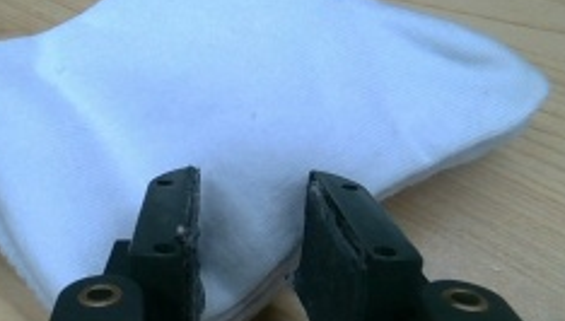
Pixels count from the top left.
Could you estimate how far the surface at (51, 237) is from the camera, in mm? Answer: That's 90 millimeters.
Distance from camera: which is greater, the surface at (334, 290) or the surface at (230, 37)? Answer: The surface at (230, 37) is more distant.
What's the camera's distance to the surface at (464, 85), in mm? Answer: 109 millimeters, roughly.
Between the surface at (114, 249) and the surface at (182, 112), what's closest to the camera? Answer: The nearer one is the surface at (114, 249).
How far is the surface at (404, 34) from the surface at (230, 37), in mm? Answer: Close to 35 millimeters.
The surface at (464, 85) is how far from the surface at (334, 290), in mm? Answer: About 53 millimeters apart.
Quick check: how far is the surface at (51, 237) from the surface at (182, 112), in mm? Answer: ~35 millimeters
